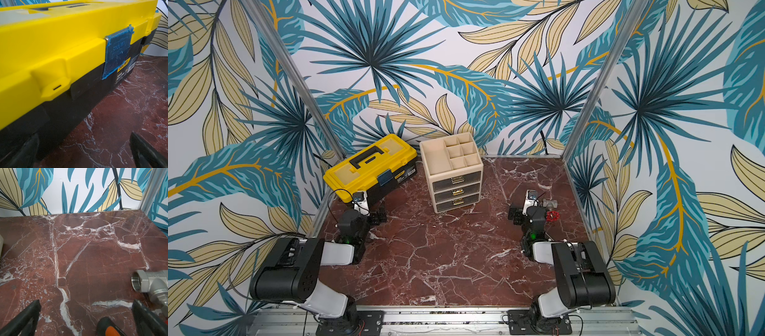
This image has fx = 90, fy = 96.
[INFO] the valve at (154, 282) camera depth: 161 mm
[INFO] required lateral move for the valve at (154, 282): Right
